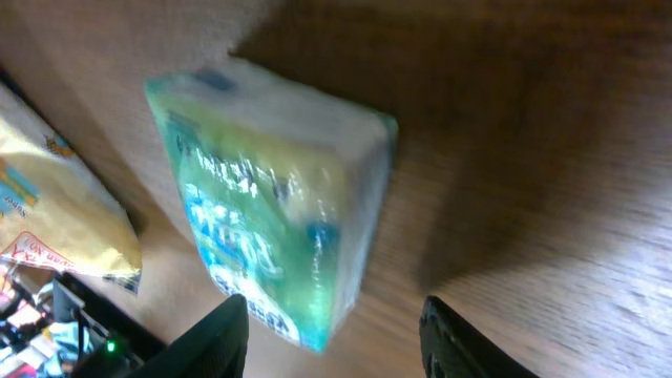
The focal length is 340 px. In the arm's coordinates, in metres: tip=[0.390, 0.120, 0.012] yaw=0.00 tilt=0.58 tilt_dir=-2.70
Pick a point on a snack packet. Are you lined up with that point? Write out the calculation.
Snack packet: pixel (66, 231)
Where the gripper would land: (332, 312)
Offset right in the picture ≈ -0.164 m
Offset up in the picture ≈ -0.047 m (measured parallel to the ground, though from here the point appears above the landing spot)
Picture right, in the arm's axes = (cos(yaw), sin(yaw)) = (cos(0.00), sin(0.00)) = (1.000, 0.000)
Picture up, in the arm's axes = (-sin(yaw), cos(yaw)) = (0.000, 1.000)
Move = offset right * picture right + offset up * picture up = -0.164 * (1.000, 0.000) + (-0.047) * (0.000, 1.000) = (-0.164, -0.047) m
Goal = tip + move = (0.390, 0.120) + (-0.164, -0.047) = (0.226, 0.073) m
Length of the move = sqrt((-0.164)^2 + (-0.047)^2) = 0.171 m
Lined up (within 0.02 m)? 0.171 >= 0.02, so no
